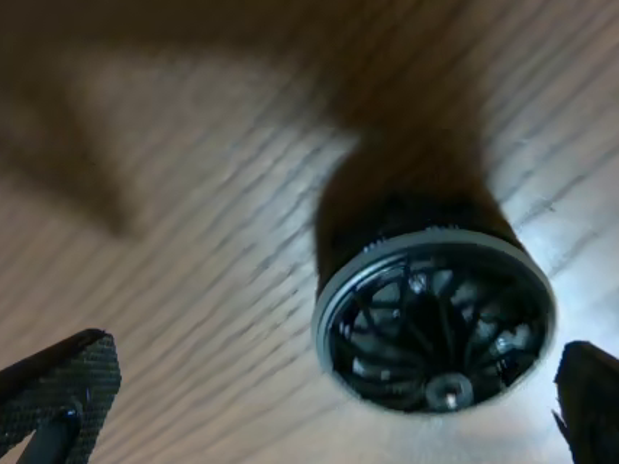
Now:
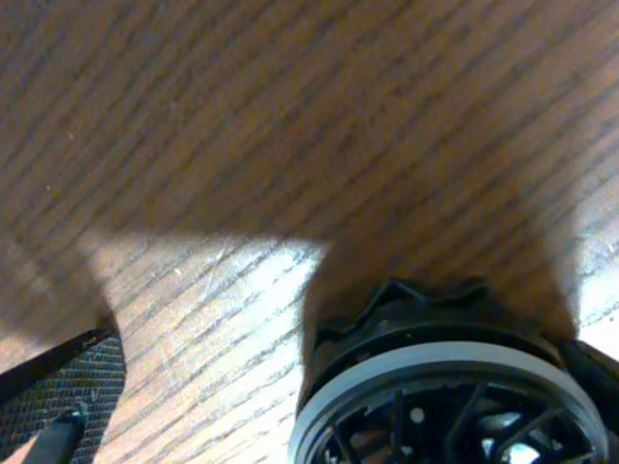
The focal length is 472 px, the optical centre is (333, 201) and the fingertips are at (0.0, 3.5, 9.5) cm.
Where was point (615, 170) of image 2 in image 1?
[543, 84]
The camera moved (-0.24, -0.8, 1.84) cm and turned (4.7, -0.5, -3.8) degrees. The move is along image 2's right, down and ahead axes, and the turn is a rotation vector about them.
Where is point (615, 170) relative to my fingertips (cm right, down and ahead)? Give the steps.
Match in image 1: (543, 84)
Lens distortion: small
Without the rotation = (543, 84) rotated by (-4.7, 0.5, 3.8) degrees = (551, 138)
Shift in x = 551 - 615 = -64 px
Pixels from centre = 551 - 333 = 218 px
Depth = (focal length * move right - pixels from centre * move ahead) / shift = (472 * (-0.24) - 218 * 1.84) / (-64) = (-113.28 - 401.12) / (-64) = -514.4 / (-64) = 8.0 cm
Right of the camera = (x - centre x) * depth / focal length = (615 - 333) * 8.0 / 472 = 4.8 cm
Down from the camera = (y - centre y) * depth / focal length = (170 - 201) * 8.0 / 472 = -0.5 cm
Offset = (right, down, depth) - fingertips = (4.8, -0.5, 8.0) - (0.0, 3.5, 9.5) = (4.8, -4.0, -1.5) cm
If I closed now, would that point be between the fingertips? no
